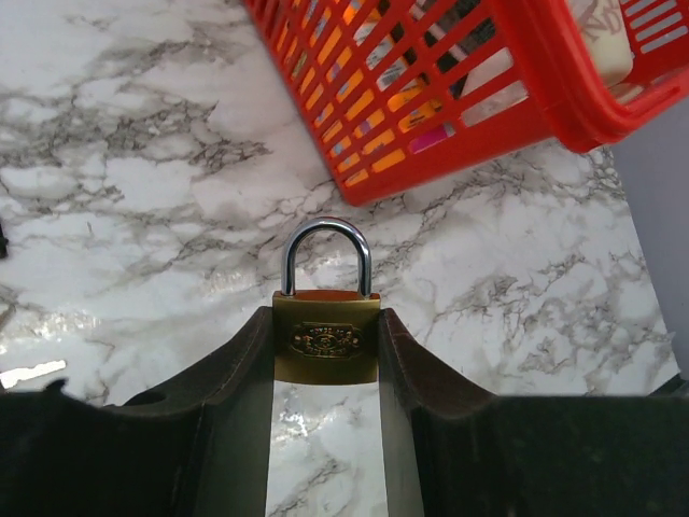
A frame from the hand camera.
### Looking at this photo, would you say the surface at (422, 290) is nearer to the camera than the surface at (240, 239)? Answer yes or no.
No.

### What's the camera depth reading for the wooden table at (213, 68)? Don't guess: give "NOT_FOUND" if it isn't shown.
NOT_FOUND

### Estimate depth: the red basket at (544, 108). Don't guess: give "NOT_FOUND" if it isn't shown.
17.7 cm.

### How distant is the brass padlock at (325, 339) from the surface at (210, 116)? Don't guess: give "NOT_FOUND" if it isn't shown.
26.3 cm.

